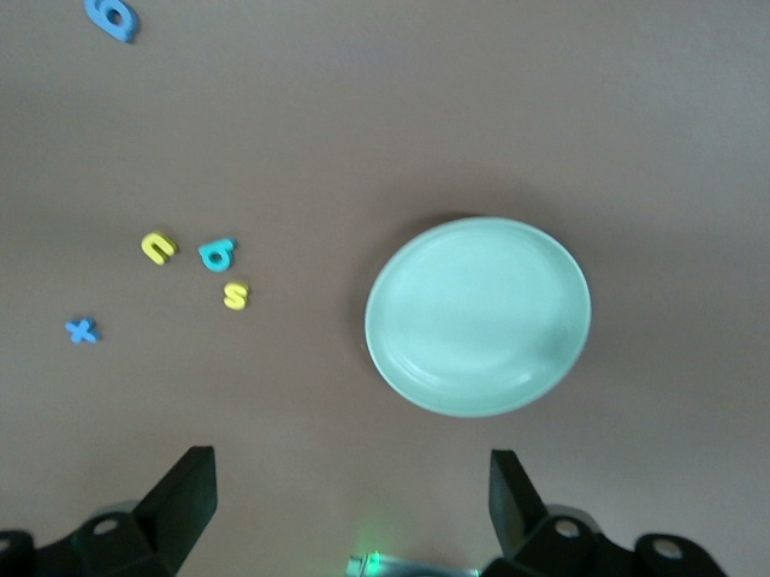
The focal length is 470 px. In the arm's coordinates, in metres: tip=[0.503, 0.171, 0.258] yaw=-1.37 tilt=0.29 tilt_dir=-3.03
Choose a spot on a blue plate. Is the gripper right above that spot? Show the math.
Blue plate: at (479, 305)
Spot straight below the gripper: (379, 238)
Offset right in the picture ~ 0.090 m
Offset up in the picture ~ -0.063 m
Picture right, in the arm's axes = (cos(yaw), sin(yaw)) = (cos(-1.37), sin(-1.37)) = (0.199, -0.980)
Picture up, in the arm's axes = (-sin(yaw), cos(yaw)) = (0.980, 0.199)
Move = offset right * picture right + offset up * picture up = 0.090 * (0.199, -0.980) + (-0.063) * (0.980, 0.199) = (-0.044, -0.101) m
Target = tip + move = (0.503, 0.171) + (-0.044, -0.101) = (0.459, 0.070) m
Length of the move = sqrt((-0.044)**2 + (-0.101)**2) = 0.110 m
Lined up (within 0.02 m)? 0.110 >= 0.02, so no
